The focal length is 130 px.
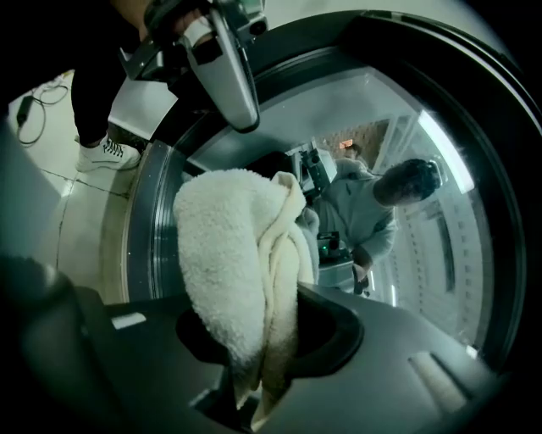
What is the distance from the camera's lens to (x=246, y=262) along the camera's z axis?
6.0cm

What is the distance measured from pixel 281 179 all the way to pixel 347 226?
1.497 ft

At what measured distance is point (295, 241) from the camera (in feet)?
0.281

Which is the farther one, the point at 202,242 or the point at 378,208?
the point at 378,208

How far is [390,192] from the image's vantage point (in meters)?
0.343

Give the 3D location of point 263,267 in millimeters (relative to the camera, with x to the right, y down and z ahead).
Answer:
(-5, 31, 71)

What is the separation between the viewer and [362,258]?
0.392 m

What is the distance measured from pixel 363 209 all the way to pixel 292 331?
0.495 metres

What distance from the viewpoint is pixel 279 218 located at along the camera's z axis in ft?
0.258

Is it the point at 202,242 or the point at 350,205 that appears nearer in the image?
the point at 202,242

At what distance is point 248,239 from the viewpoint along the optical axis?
6.3 centimetres

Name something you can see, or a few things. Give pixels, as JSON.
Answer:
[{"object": "towel", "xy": [228, 263]}]

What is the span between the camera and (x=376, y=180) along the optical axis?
16.00 inches

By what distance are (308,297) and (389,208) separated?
20.50 inches

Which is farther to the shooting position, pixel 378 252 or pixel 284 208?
pixel 378 252

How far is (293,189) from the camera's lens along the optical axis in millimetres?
90

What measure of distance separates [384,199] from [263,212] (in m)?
0.506

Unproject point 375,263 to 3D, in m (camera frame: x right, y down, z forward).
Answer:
(0.369, 0.177, 0.373)
